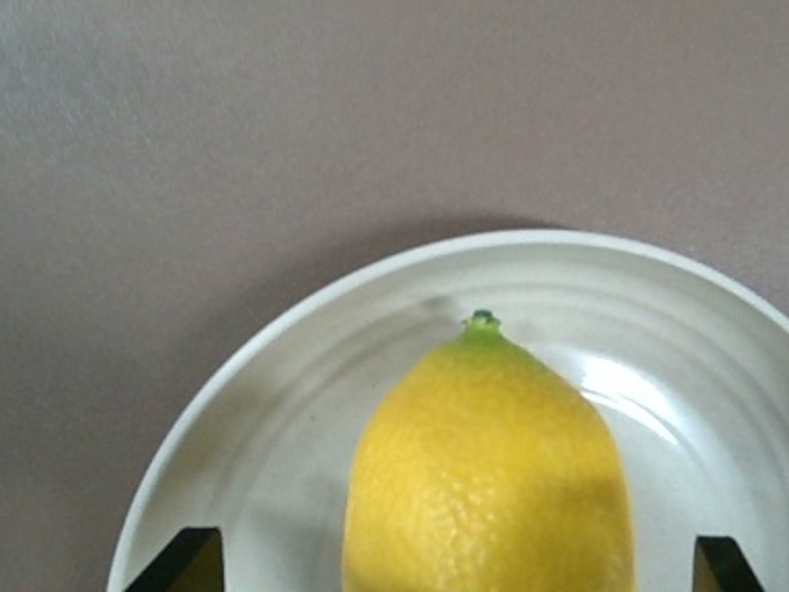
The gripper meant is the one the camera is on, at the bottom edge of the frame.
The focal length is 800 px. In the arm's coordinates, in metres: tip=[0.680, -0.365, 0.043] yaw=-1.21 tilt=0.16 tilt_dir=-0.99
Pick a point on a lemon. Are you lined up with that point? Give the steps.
Lemon: pixel (487, 521)
Spot straight below the gripper: (459, 573)
Offset right in the image ≈ 0.004 m
Offset up in the image ≈ 0.016 m
Image right, in the arm's axes = (cos(yaw), sin(yaw)) = (cos(-1.21), sin(-1.21)) = (0.353, -0.936)
Image up, in the arm's axes = (-sin(yaw), cos(yaw)) = (0.936, 0.353)
Move = offset right * image right + offset up * image up = 0.004 * (0.353, -0.936) + 0.016 * (0.936, 0.353) = (0.016, 0.002) m
Goal = tip + move = (0.680, -0.365) + (0.016, 0.002) = (0.696, -0.363) m
Length of the move = sqrt(0.016^2 + 0.002^2) = 0.016 m
Lined up (within 0.02 m)? 0.016 < 0.02, so yes
